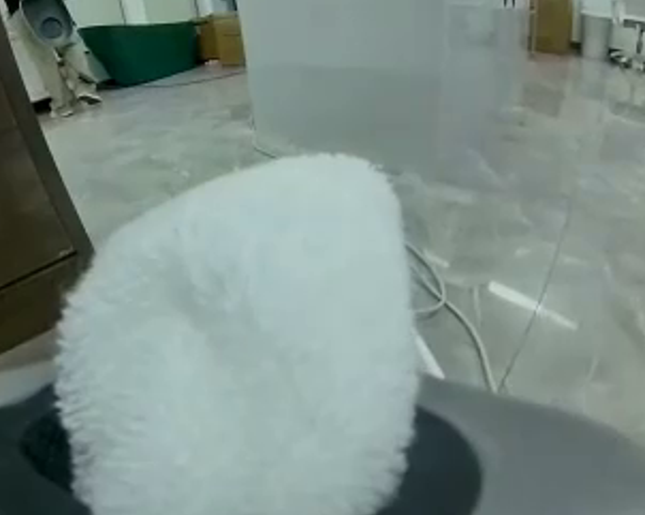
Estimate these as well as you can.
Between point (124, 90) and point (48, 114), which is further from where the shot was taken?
Point (124, 90) lies farther out.

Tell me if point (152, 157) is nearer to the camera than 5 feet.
yes

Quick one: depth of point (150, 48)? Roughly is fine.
Estimated at 8 feet.

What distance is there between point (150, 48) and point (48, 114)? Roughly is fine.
They're about 4 feet apart.

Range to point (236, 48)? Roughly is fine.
Estimated at 8 feet.

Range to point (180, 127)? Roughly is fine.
The camera is 4 feet from point (180, 127).

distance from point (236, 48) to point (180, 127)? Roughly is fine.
roughly 6 feet

